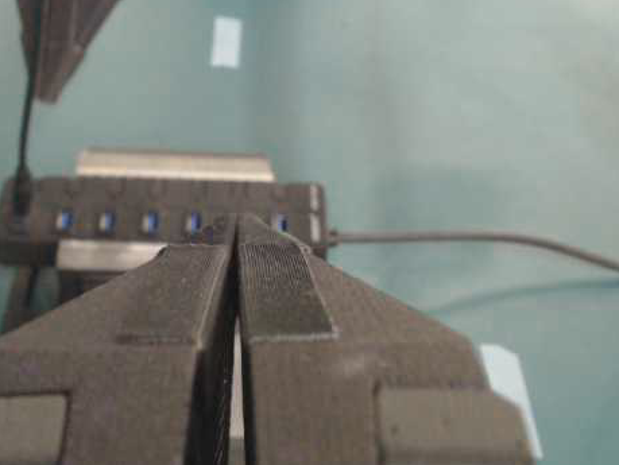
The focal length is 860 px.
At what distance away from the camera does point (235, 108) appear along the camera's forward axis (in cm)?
56.1

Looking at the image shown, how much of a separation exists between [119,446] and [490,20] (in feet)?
2.065

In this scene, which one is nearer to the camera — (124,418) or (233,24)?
(124,418)

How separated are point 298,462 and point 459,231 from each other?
405 mm

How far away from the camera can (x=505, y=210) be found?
1.699ft

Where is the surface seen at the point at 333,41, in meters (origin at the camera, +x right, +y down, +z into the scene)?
(0.018, -0.139, 0.622)

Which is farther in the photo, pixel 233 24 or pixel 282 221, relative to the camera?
pixel 233 24

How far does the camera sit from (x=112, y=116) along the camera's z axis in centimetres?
54.5

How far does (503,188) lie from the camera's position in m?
0.531

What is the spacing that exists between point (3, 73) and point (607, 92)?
16.41 inches

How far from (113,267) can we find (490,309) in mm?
200

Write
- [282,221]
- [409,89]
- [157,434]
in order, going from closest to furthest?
[157,434] → [282,221] → [409,89]

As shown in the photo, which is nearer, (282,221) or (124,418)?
(124,418)

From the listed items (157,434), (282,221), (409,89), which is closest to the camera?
(157,434)

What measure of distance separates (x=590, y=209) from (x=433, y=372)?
47.3 centimetres

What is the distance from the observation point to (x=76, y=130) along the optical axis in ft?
1.747

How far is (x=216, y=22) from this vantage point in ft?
2.055

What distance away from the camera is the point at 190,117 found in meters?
0.550

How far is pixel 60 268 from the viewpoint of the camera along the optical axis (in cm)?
40.1

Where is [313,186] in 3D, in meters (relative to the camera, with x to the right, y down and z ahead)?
(0.002, -0.024, 0.452)

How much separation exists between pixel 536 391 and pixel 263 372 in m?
0.377

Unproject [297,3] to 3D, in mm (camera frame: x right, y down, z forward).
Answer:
(-9, -175, 651)

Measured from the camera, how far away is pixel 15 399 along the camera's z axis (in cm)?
7.6
